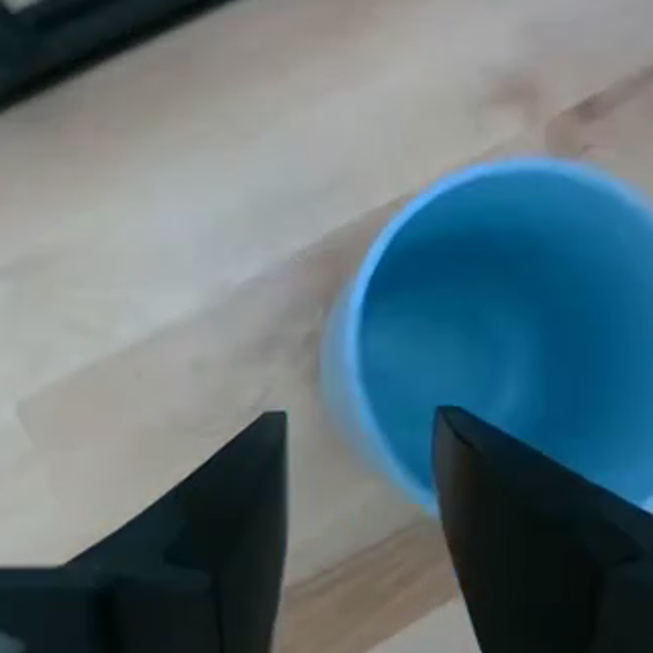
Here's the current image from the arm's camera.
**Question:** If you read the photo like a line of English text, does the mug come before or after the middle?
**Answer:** after

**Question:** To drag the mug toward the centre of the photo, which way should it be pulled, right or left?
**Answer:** left

